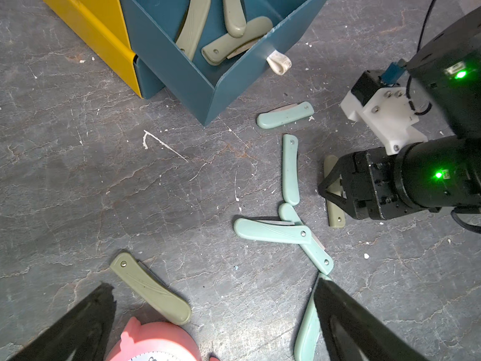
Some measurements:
1. Lateral offset, tool tip to the pink clock seen at (155, 348)? Reply in plain English.
Compared with the fingertips, the pink clock seen at (155, 348) sits off to the side by 0.054 metres left.
2. How far sideways, vertically and forward or back is the pale tab handle seen at (278, 60) from the tool tip? Reply in plain English.
The hand-frame displacement from the fingertips to the pale tab handle seen at (278, 60) is 0.060 metres right, 0.091 metres up and 0.169 metres forward.
3. Find the gripper-frame vertical offset from the pointing axis to the pink clock seen at (155, 348). Reply in plain English.
From the hand camera's perspective, the pink clock seen at (155, 348) is offset from the gripper centerline by 0.122 metres down.
4. How far in front of the tool tip does the pink clock seen at (155, 348) sit along the approach axis, ignoring sideways offset? Reply in plain English.
Counting only the direction the gripper points, the pink clock seen at (155, 348) is ahead of the jaw tips by 0.040 metres.
